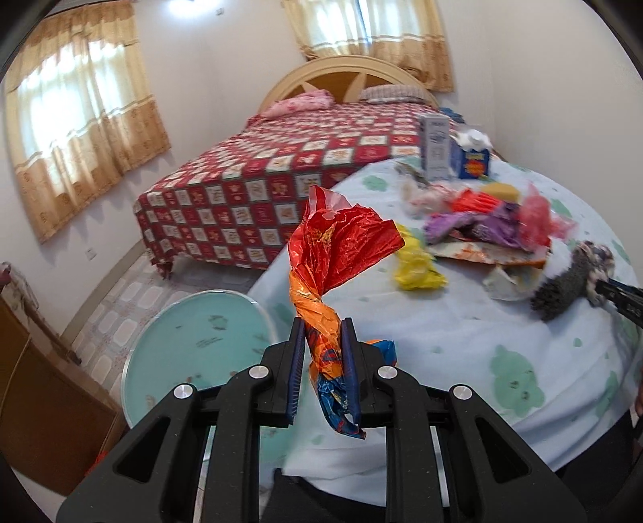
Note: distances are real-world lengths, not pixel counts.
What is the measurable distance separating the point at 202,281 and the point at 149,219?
481 millimetres

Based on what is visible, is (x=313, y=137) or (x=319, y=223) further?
(x=313, y=137)

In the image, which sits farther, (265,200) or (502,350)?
(265,200)

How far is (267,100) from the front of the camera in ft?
7.527

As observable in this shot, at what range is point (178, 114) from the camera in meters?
1.917

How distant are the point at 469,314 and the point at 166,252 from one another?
1469 millimetres

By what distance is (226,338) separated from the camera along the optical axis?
13.97 inches

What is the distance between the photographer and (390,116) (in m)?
1.173

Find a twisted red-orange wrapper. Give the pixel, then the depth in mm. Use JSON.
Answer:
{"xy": [342, 249], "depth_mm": 149}

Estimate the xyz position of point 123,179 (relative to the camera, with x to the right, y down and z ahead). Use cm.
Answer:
(-169.7, -73.3, 152.8)

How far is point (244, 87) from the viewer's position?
7.379 ft

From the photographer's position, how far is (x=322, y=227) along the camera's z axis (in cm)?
15.2

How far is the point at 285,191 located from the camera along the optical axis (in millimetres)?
773

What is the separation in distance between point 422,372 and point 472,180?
42.7cm

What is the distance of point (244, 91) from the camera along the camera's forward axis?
2286 mm

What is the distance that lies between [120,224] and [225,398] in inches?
90.25

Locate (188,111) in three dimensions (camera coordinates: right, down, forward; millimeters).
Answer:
(-1448, -1662, 2022)

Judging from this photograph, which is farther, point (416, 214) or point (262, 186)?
point (262, 186)
